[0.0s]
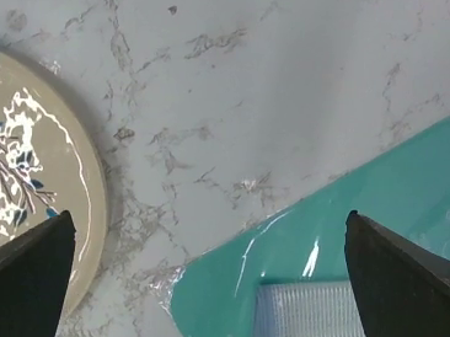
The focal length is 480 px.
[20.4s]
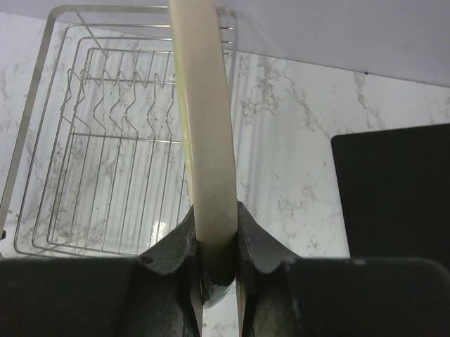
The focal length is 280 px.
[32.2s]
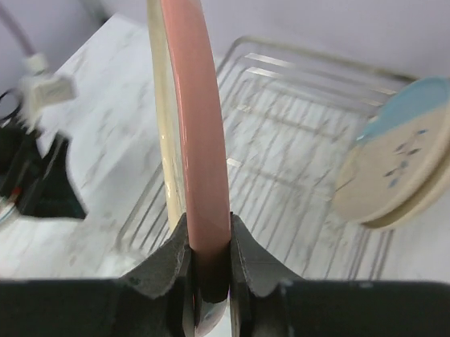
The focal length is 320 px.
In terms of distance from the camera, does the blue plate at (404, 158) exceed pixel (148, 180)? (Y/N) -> N.
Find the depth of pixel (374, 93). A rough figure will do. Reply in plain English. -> The estimated depth of pixel (374, 93) from the camera is 51 cm.
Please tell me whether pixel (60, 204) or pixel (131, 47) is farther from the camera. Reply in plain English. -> Depth comparison of pixel (60, 204) and pixel (131, 47): the farther is pixel (131, 47).
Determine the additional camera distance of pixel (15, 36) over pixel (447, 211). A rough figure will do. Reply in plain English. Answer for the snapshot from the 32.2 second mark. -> With pixel (447, 211) set to zero depth, pixel (15, 36) sits at 18 cm.
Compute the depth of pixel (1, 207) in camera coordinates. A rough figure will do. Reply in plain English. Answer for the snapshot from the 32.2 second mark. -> Along the camera's viewing axis, pixel (1, 207) is 57 cm out.
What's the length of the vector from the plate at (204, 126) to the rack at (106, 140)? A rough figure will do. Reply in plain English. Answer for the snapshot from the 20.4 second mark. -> In the real scene, the plate at (204, 126) and the rack at (106, 140) are separated by 48 cm, point to point.
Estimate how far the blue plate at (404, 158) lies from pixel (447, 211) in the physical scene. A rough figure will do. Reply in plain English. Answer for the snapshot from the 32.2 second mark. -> Pixel (447, 211) and the blue plate at (404, 158) sit about 20 cm from each other.
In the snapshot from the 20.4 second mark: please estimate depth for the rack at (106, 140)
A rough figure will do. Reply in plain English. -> The rack at (106, 140) is at a depth of 51 cm.
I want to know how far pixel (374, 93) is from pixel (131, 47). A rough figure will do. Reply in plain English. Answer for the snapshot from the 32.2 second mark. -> Pixel (374, 93) and pixel (131, 47) sit about 52 cm from each other.
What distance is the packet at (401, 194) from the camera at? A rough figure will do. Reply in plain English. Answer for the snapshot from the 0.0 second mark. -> Measured from the camera, the packet at (401, 194) is 31 cm away.
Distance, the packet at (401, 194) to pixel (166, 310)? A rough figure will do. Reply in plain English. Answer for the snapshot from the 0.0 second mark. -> From the packet at (401, 194) to pixel (166, 310) it is 17 cm.
